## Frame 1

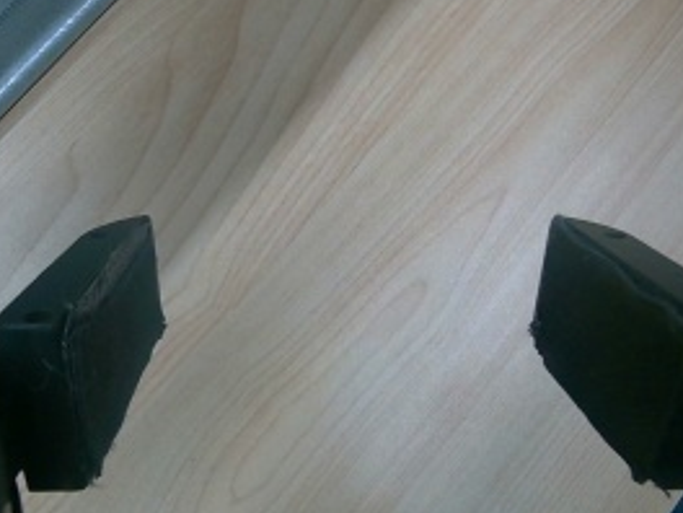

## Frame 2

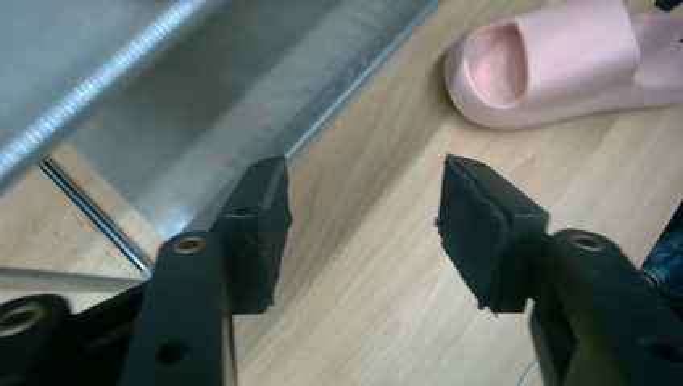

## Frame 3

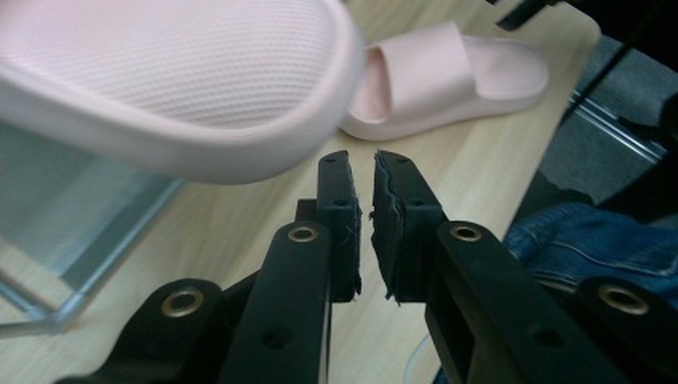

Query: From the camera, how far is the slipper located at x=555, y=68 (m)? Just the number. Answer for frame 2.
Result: 0.277
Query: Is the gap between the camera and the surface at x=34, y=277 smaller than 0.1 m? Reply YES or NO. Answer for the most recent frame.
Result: NO
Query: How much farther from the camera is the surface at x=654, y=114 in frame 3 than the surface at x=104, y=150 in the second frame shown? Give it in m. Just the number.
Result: 0.912
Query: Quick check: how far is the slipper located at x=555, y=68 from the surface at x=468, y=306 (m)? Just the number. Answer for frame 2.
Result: 0.203
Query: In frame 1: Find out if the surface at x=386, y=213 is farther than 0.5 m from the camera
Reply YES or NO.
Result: NO
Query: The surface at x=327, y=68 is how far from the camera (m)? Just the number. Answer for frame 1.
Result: 0.220
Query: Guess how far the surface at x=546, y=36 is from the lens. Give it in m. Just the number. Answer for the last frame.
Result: 0.436
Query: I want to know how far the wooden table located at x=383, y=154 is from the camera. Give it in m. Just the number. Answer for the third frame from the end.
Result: 0.218
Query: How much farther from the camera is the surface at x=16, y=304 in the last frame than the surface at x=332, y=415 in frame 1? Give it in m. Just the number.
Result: 0.070
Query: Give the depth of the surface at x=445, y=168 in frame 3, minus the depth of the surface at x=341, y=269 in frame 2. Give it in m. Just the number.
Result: 0.075
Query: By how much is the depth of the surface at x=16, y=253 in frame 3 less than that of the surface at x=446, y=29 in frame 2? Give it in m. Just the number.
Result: 0.068
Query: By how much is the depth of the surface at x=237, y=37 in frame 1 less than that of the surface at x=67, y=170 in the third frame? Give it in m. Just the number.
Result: 0.095
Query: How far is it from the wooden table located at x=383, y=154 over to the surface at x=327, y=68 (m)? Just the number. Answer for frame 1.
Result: 0.040
